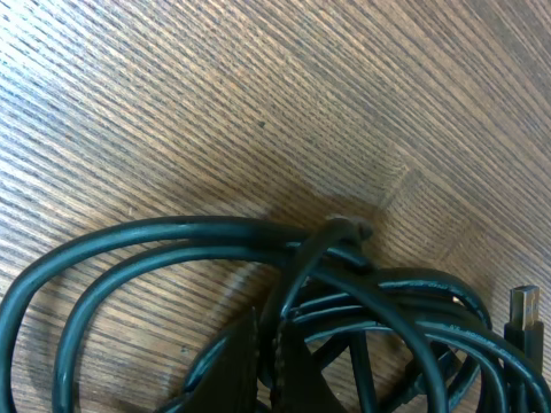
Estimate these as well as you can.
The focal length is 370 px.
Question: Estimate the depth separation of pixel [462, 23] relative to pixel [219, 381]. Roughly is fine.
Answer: The depth of pixel [462, 23] exceeds that of pixel [219, 381] by 0.05 meters.

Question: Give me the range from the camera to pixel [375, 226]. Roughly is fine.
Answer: From where the picture was taken, pixel [375, 226] is about 0.13 meters away.

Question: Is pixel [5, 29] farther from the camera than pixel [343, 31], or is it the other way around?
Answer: In terms of distance to the camera, between pixel [5, 29] and pixel [343, 31] the larger belongs to pixel [343, 31].

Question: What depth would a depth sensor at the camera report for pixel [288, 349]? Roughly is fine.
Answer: Pixel [288, 349] sits 0.08 meters from the camera.

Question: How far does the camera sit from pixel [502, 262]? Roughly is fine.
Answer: From the lens, pixel [502, 262] is about 0.15 meters away.

